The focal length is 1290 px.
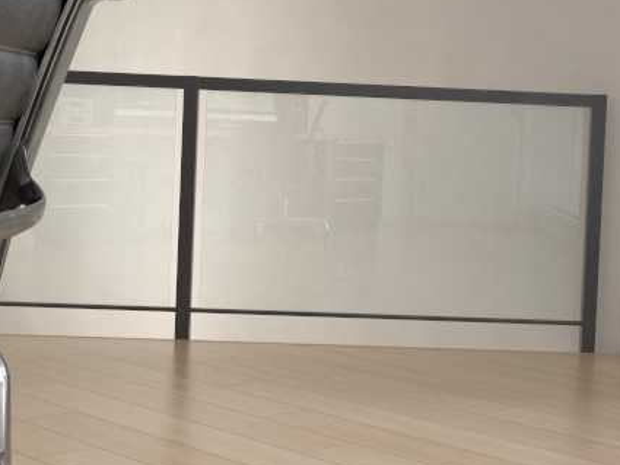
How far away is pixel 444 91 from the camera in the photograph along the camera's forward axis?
16.1 feet

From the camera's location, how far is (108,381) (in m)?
4.22

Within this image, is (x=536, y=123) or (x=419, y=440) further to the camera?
(x=536, y=123)

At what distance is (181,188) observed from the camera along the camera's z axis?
195 inches

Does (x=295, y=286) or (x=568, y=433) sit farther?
(x=295, y=286)

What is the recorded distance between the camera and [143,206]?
16.4 feet

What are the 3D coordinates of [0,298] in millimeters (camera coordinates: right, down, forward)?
(-1159, 244, 5047)

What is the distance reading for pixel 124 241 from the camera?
5014 mm

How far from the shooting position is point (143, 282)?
16.5ft

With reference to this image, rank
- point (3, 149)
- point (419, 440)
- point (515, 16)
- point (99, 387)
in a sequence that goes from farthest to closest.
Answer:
point (515, 16) > point (99, 387) > point (419, 440) > point (3, 149)

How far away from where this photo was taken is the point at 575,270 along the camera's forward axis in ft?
16.3

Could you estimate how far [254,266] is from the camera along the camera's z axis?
5002 millimetres

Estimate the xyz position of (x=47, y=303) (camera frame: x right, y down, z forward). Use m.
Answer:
(-0.98, 0.27, 5.03)

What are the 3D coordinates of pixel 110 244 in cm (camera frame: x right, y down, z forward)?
(-75, 4, 501)

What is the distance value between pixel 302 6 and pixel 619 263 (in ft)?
7.04

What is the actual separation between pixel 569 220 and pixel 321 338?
65.7 inches

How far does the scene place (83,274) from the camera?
5.03 metres

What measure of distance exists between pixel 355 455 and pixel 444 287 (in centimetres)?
171

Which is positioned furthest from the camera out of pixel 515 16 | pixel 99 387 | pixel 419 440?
pixel 515 16

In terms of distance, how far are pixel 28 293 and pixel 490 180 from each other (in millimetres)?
1807

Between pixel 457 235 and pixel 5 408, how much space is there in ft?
12.7

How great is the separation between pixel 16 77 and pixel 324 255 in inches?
157

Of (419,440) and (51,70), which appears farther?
(419,440)
